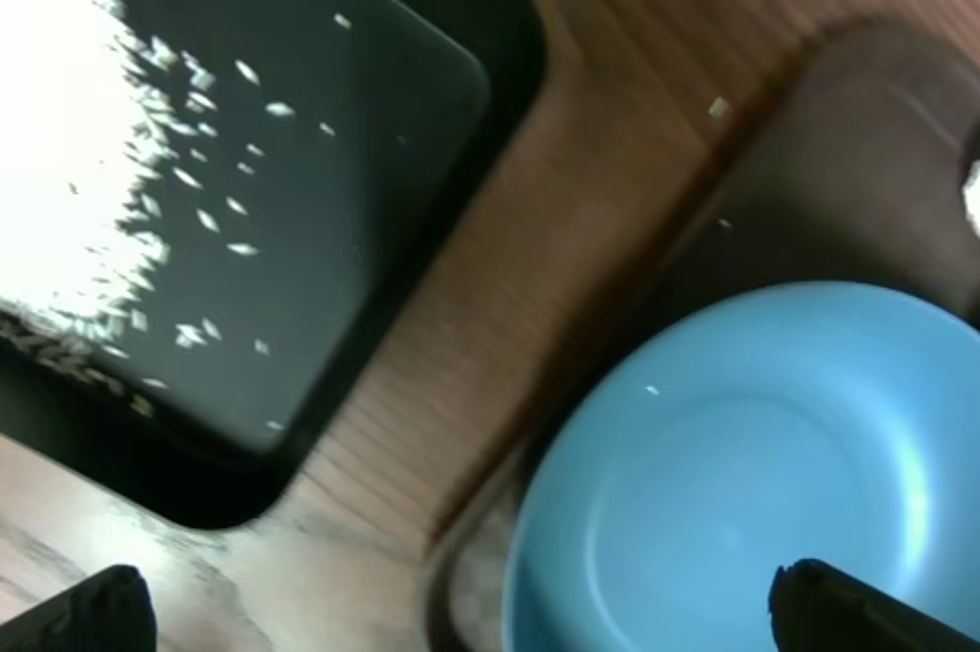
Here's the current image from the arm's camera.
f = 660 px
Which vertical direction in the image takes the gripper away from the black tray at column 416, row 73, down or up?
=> Down
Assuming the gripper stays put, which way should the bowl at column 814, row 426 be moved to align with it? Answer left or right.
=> Left
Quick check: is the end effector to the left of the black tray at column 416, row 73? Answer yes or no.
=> No
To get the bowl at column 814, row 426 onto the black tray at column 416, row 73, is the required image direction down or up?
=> Up
